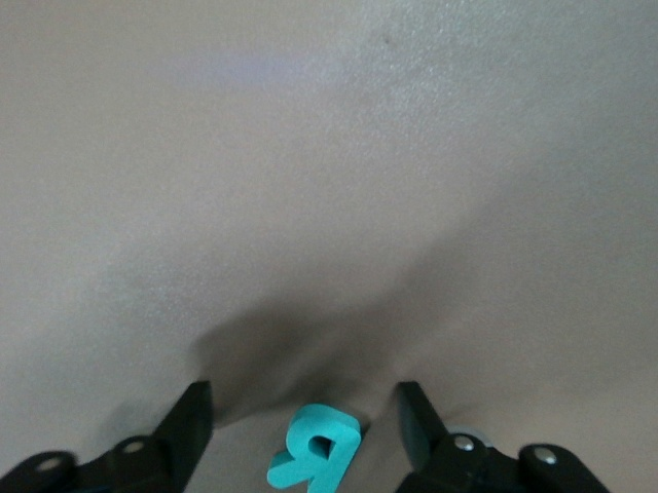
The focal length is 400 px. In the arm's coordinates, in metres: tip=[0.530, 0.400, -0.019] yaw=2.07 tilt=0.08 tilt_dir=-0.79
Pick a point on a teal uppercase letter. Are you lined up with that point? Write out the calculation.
Teal uppercase letter: at (323, 439)
Where the gripper would land: (305, 392)
Error right in the image ≈ 0.009 m
Error up in the image ≈ -0.011 m
Image right, in the arm's axes = (cos(yaw), sin(yaw)) = (cos(2.07), sin(2.07)) = (-0.479, 0.878)
Image up, in the arm's axes = (-sin(yaw), cos(yaw)) = (-0.878, -0.479)
Move = error right × image right + error up × image up = 0.009 × (-0.479, 0.878) + (-0.011) × (-0.878, -0.479) = (0.005, 0.013) m
New position = tip + move = (0.530, 0.400) + (0.005, 0.013) = (0.535, 0.413) m
Distance to move = √(0.005² + 0.013²) = 0.014 m
Lined up (within 0.02 m)? 0.014 < 0.02, so yes
